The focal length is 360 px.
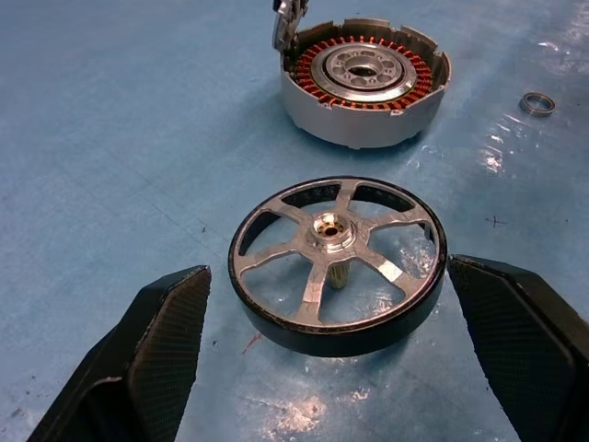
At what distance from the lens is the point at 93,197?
181 mm

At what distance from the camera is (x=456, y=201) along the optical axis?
0.607 ft

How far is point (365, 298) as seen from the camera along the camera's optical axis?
0.500ft

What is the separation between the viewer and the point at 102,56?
0.247m

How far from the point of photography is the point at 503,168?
0.655 ft

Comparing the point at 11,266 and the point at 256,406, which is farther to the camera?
the point at 11,266

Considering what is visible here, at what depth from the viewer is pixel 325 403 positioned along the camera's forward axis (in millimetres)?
133

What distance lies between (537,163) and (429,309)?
0.139m

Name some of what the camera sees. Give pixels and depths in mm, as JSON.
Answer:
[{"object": "rotor", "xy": [336, 262], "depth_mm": 127}]

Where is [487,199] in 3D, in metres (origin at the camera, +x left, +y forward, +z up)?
(-0.099, 0.186, 0.012)

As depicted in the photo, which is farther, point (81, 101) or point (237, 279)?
point (81, 101)

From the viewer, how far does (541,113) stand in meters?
0.225

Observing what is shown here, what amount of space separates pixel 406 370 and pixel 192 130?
0.554 feet

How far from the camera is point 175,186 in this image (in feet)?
0.615

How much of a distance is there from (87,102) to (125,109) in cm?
2.4

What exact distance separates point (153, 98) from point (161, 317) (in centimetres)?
19.6

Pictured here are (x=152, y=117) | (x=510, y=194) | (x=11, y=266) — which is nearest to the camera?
(x=11, y=266)

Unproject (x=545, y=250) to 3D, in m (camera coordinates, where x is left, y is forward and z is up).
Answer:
(-0.118, 0.170, -0.013)
